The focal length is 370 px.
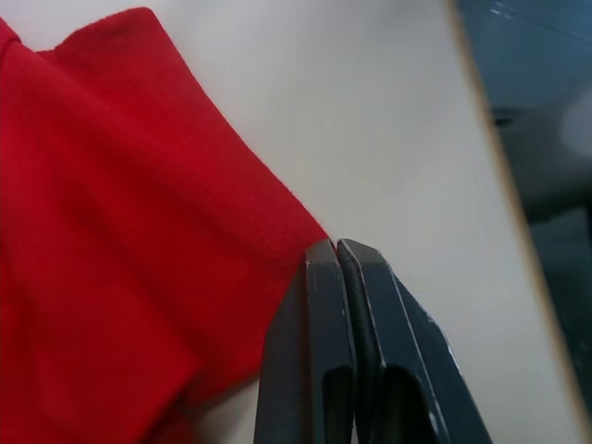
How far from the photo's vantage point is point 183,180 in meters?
0.100

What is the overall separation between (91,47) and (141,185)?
5.7cm

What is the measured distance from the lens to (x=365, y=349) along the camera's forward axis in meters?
0.060

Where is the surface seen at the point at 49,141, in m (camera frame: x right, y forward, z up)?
(-0.076, 0.111, 0.024)

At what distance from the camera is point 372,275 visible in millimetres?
72

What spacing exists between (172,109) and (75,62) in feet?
0.131

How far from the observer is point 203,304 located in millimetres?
92

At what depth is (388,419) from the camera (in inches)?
2.38

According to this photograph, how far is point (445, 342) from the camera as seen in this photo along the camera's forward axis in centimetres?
6.3

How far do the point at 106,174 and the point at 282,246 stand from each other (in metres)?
0.056

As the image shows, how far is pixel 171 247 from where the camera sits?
98mm

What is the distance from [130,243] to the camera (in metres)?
0.098

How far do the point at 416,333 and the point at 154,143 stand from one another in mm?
87

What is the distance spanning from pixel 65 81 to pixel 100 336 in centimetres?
8.3

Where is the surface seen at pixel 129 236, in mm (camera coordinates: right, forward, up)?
(-45, 98, -4)

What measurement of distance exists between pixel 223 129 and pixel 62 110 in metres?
0.051

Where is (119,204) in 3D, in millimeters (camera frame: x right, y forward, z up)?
(-49, 101, 4)

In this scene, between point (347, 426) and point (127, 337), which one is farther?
point (127, 337)

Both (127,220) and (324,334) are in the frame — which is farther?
(127,220)

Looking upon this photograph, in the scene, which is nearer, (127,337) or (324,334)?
(324,334)

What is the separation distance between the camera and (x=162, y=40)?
12.5cm
